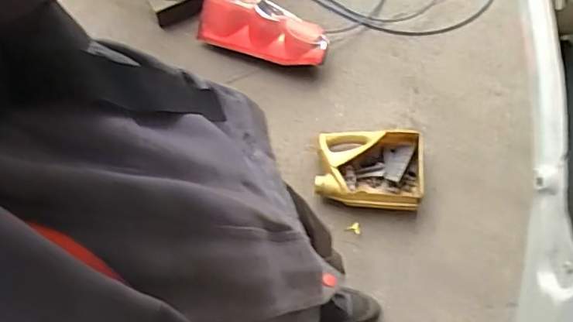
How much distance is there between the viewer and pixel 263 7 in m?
1.617

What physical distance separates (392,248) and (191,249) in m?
1.169

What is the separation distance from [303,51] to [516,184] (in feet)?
2.372

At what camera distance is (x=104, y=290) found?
25.5cm

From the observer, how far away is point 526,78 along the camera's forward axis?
1571mm

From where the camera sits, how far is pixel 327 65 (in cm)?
163.7

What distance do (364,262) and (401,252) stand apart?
104 millimetres

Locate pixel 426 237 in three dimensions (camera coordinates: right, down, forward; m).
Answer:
(0.381, 0.208, 1.436)

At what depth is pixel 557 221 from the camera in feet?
1.424

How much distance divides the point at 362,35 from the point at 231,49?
422 mm

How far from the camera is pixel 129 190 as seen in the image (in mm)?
283

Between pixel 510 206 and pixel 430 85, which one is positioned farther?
pixel 430 85

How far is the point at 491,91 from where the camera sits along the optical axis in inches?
63.74

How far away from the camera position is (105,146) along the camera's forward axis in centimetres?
28.0

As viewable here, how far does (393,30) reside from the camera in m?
1.710

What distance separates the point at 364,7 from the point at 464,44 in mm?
343

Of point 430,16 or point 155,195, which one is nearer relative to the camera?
point 155,195

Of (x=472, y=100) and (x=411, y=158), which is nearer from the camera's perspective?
(x=411, y=158)

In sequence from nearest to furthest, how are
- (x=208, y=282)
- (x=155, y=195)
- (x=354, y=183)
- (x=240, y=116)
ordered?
(x=155, y=195) < (x=208, y=282) < (x=240, y=116) < (x=354, y=183)

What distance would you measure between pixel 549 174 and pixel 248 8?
131.4 centimetres

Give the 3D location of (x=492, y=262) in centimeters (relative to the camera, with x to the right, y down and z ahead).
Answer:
(53.8, 26.6, 137.8)

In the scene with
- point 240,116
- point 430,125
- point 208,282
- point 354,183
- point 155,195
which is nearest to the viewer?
point 155,195

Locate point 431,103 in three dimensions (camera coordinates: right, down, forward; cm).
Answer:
(44.1, -17.5, 160.0)
